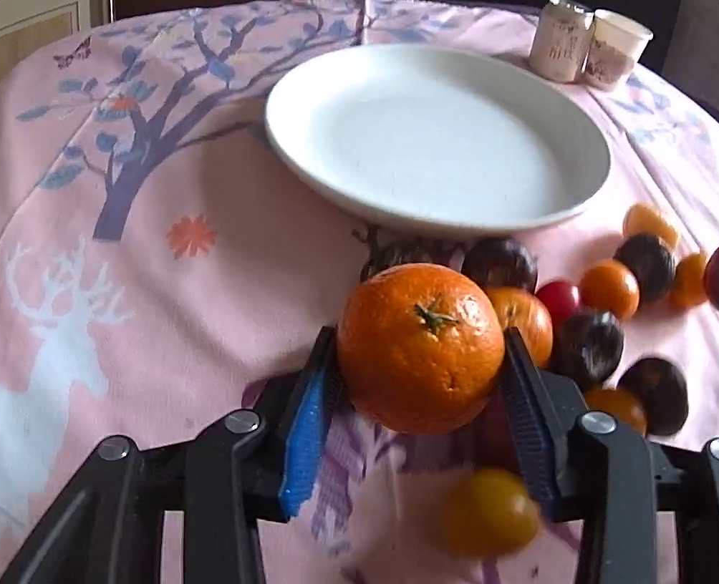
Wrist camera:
Depth comparison between the pink tablecloth at (67, 190) and the tangerine at (422, 347): which is farther?
Answer: The pink tablecloth
When you look at this picture and think about how far things are from the camera, which would you say is nearer, the surface at (654, 14) or the white plate at (437, 139)?
Answer: The white plate at (437, 139)
Distance, the white plate at (437, 139) to the pink tablecloth at (67, 190)?
Answer: ~28.8 cm
Between the surface at (314, 75) and the surface at (427, 179), what's closest to the camera?
Answer: The surface at (427, 179)
Need the closer of the surface at (629, 11) and the surface at (495, 414) to the camera.
Answer: The surface at (495, 414)
Under 60 cm from the camera, the surface at (541, 33)? Answer yes or no.
Answer: Yes
